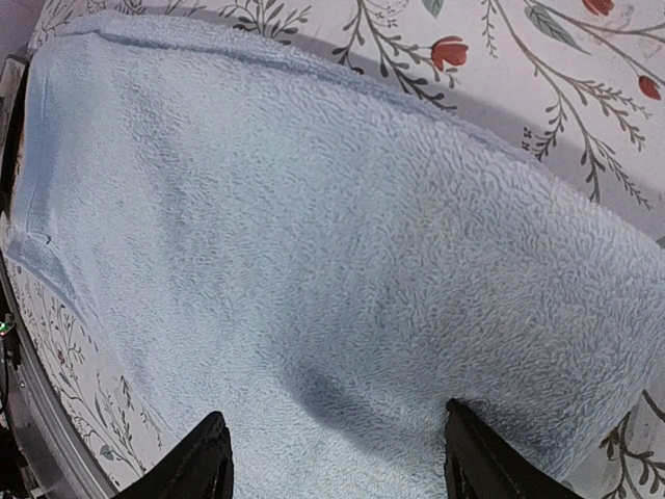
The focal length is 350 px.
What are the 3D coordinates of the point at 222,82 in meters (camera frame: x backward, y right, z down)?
(-0.110, -0.039, -0.057)

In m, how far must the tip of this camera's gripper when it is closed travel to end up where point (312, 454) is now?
0.03

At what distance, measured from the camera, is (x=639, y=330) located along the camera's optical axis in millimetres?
65

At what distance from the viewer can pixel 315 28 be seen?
112 mm

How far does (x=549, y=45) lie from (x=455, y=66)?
0.098ft

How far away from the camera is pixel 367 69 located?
10.4 cm

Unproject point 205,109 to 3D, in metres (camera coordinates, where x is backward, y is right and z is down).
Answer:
(-0.115, -0.046, -0.049)

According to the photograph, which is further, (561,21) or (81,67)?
(81,67)

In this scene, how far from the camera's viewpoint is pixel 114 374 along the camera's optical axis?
7.39 inches

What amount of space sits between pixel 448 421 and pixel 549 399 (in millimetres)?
30

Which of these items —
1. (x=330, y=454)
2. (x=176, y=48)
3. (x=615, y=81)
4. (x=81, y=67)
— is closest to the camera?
(x=615, y=81)

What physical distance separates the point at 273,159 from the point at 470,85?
0.207 ft

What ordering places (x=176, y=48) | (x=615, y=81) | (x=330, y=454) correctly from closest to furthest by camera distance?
(x=615, y=81) < (x=330, y=454) < (x=176, y=48)

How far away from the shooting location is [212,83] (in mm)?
112

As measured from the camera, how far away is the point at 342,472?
4.17 inches

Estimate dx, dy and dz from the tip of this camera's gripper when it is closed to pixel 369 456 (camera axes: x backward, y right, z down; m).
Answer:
(-0.009, 0.010, 0.017)

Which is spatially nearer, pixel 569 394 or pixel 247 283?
pixel 569 394

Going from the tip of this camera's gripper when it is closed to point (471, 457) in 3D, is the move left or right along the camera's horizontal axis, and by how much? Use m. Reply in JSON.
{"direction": "right", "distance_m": 0.033}

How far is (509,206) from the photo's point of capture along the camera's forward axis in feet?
0.26

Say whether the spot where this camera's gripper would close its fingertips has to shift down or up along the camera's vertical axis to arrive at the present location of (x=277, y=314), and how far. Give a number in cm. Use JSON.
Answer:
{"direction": "up", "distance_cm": 3.1}

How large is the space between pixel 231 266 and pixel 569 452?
0.12m

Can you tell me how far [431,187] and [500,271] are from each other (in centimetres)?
2.8

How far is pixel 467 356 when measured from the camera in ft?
0.29

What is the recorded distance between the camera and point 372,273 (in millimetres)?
97

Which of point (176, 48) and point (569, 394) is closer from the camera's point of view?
point (569, 394)

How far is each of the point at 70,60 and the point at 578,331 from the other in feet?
0.93

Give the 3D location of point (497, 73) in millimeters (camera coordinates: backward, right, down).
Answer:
(-86, 47, -50)
